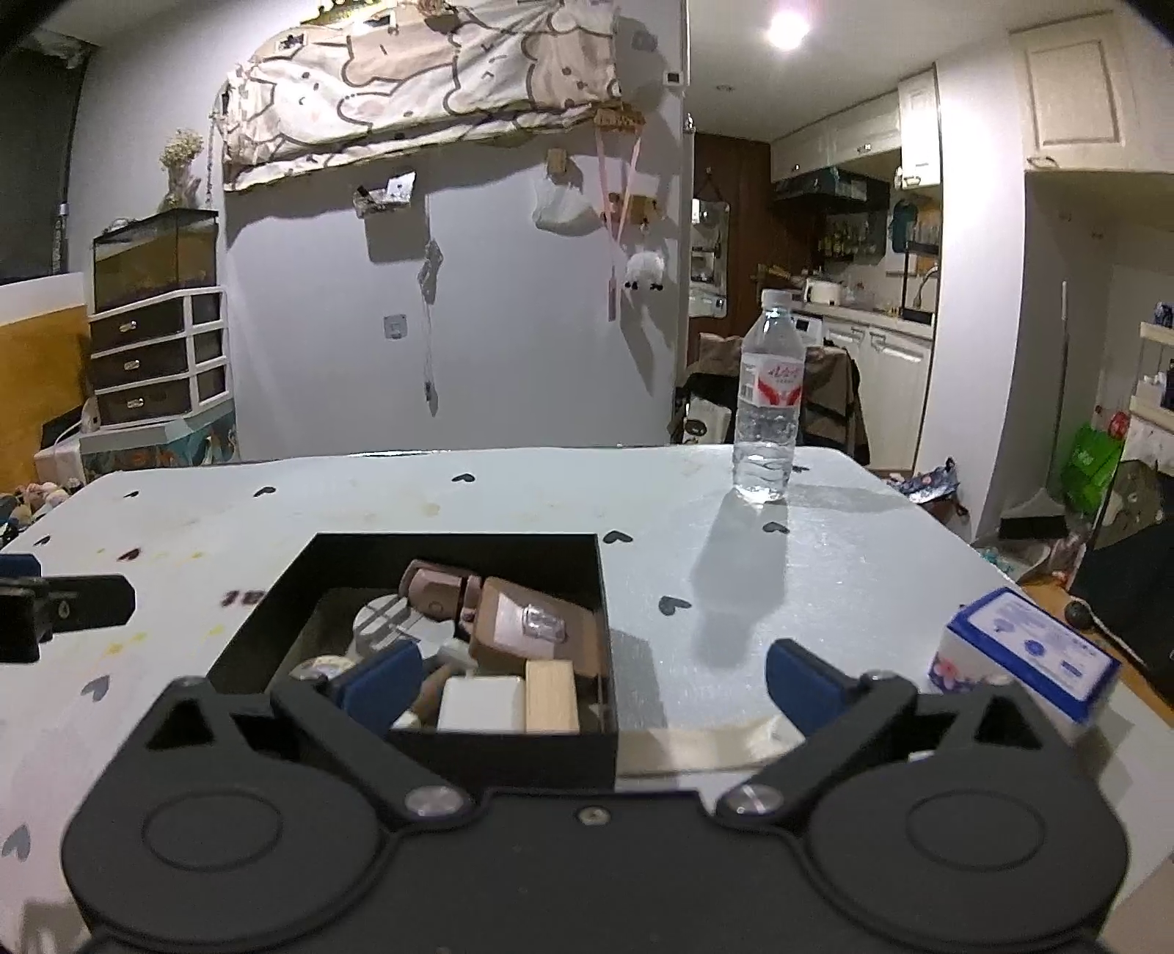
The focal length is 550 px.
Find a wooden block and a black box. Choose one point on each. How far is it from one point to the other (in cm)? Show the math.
Wooden block: pixel (552, 710), depth ≈ 24.2 cm
Black box: pixel (303, 617), depth ≈ 31.3 cm
Offset in the image plane ≈ 17.1 cm
Depth offset = 31.3 − 24.2 = 7.1 cm
Straight-line distance = √(offset in the image plane² + depth offset²) = √(17.1² + 7.1²) = 18.5 cm
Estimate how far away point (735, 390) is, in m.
1.199
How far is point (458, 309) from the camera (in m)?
1.156
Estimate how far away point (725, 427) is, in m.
1.197
